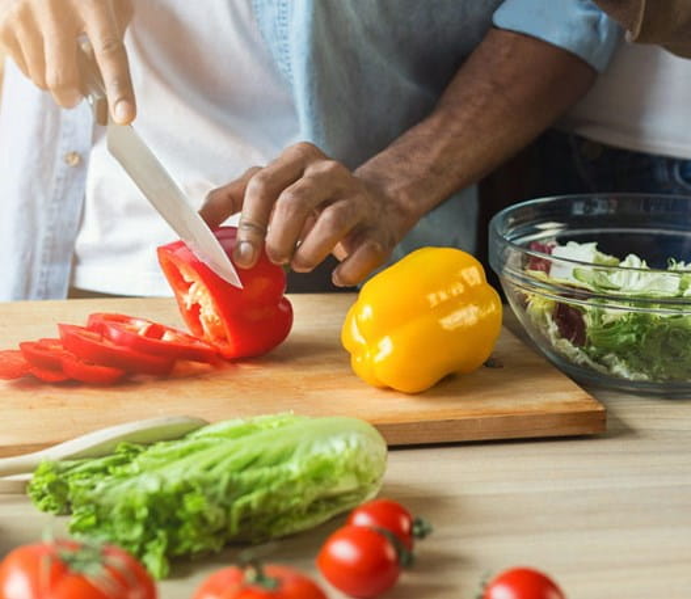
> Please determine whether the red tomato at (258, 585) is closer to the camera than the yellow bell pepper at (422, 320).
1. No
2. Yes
2
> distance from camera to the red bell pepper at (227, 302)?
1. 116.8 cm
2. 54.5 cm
1
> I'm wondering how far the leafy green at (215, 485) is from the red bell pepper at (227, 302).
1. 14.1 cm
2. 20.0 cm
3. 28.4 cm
3
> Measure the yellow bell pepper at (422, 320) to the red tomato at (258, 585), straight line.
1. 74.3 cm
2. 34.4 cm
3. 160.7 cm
2
